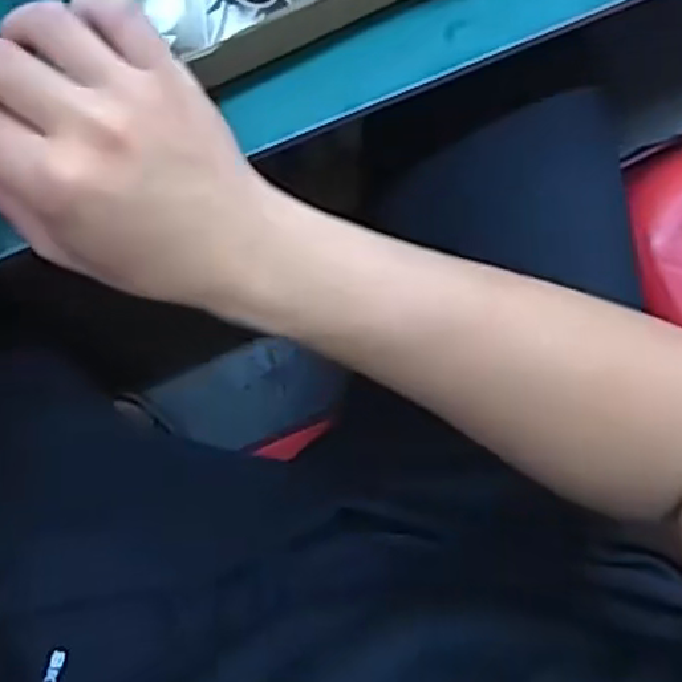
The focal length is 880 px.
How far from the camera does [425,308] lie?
0.377m

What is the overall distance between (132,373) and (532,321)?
2.437ft

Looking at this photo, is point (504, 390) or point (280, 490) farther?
point (280, 490)

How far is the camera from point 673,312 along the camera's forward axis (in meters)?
0.721

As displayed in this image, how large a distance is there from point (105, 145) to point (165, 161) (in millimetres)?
28

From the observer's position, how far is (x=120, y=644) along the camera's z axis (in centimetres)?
50.9

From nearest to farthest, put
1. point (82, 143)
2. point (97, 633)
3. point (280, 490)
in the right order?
point (82, 143) → point (97, 633) → point (280, 490)

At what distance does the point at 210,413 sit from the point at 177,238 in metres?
0.783

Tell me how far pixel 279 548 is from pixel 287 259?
9.01 inches

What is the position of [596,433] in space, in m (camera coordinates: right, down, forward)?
(0.107, 0.036, 0.393)

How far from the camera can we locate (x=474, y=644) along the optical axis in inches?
16.69

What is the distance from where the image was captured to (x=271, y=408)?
112.5cm

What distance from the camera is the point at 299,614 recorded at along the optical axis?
0.487 m

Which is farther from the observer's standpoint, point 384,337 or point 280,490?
point 280,490

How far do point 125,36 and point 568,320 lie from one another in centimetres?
21.8

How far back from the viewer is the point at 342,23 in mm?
423

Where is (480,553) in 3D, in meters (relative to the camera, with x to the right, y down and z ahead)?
(0.074, 0.111, 0.509)

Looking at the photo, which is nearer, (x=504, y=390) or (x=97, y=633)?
(x=504, y=390)

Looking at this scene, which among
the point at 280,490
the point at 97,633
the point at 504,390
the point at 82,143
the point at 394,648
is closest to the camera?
the point at 82,143

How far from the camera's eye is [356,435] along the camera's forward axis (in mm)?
602

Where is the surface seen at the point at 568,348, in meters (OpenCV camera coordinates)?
(0.095, 0.001, 0.387)

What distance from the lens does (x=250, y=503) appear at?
575 millimetres

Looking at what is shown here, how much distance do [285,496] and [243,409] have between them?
55.2cm
